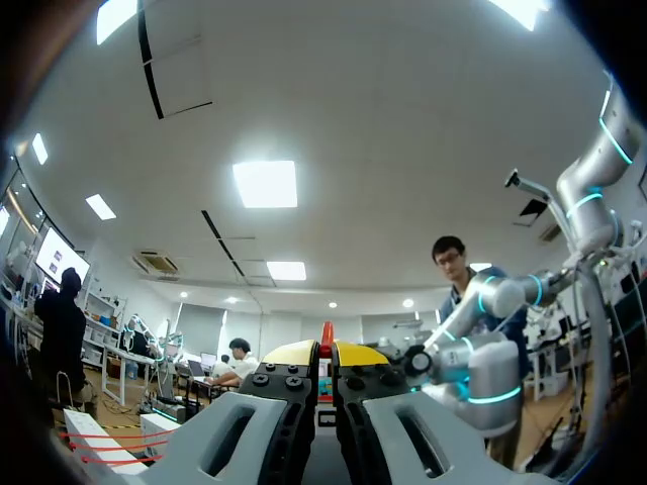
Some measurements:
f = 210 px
Q: Which has the larger depth value, pixel (377, 216) or pixel (364, 168)?
A: pixel (377, 216)
Q: What is the true 3D distance from pixel (450, 211) to pixel (377, 216)? I need it in cm.
A: 92
Q: Find the distance between pixel (364, 168) and pixel (215, 229). I need it in cm.
A: 200
Q: Between pixel (373, 223) and pixel (212, 201), which is further from where the shot was taken?
A: pixel (373, 223)
Q: Tell me whether pixel (213, 131) is closer to the camera than pixel (450, 211).
A: Yes
Q: What is the depth value of pixel (215, 229)? I need it in cm.
A: 254
